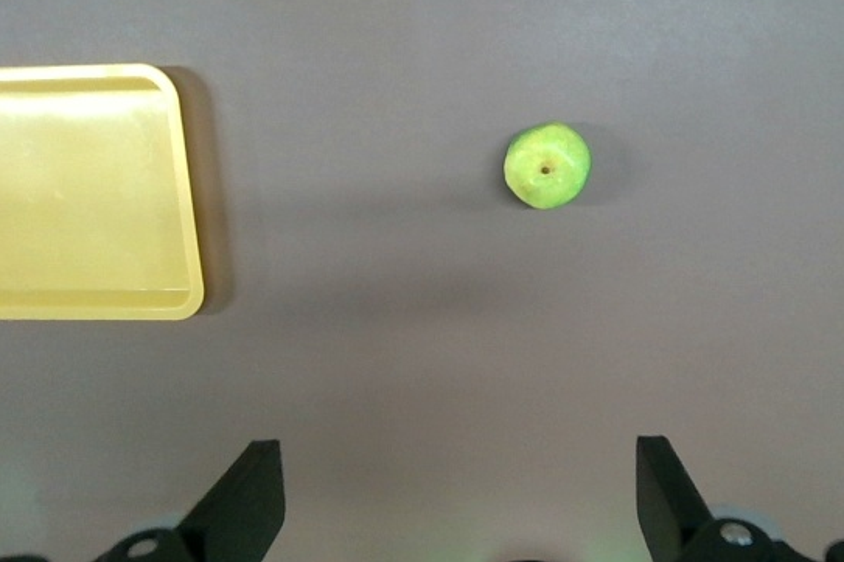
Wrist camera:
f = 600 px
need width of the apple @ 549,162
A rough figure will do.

around 3 inches

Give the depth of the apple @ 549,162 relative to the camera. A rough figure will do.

around 20 inches

